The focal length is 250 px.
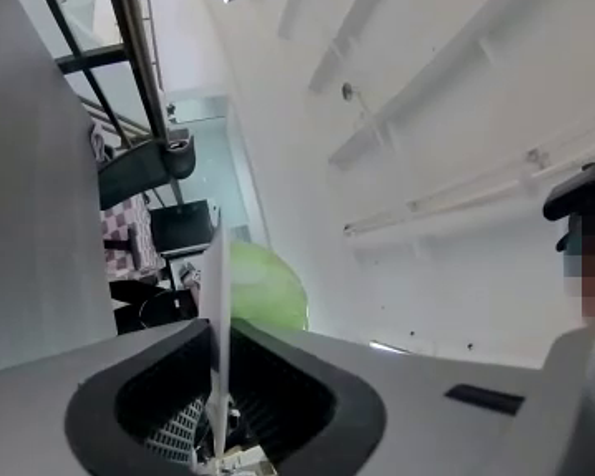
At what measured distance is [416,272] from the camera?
8.730 feet

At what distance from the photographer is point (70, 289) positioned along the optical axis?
1.422ft

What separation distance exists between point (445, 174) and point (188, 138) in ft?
7.039

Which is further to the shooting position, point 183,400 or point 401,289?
point 401,289

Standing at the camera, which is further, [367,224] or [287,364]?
[367,224]

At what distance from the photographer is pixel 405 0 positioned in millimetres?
1718

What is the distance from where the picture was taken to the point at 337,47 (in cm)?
254.0

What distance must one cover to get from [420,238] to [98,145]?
8.883 ft

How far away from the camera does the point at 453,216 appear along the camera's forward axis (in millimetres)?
2172

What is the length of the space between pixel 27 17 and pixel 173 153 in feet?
2.385

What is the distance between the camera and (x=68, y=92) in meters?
0.444

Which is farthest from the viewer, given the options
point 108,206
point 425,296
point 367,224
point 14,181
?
point 367,224

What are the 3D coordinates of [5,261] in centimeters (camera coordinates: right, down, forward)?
(-43.4, 5.9, 22.2)

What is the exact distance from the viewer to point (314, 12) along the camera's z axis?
2516 millimetres

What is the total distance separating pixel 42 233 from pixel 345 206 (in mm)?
3326

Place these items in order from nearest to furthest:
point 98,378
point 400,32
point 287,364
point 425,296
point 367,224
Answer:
point 98,378
point 287,364
point 400,32
point 425,296
point 367,224

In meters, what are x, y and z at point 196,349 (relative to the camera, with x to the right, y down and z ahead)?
(-0.038, 0.046, 0.093)

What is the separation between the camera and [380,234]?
2990mm

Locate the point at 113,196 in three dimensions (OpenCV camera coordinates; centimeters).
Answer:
(-83.7, -17.4, 93.4)

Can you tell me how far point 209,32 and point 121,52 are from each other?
14.294ft

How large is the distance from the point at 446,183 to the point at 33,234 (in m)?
2.628

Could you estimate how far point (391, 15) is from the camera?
1.899 meters

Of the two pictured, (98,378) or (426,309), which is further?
(426,309)
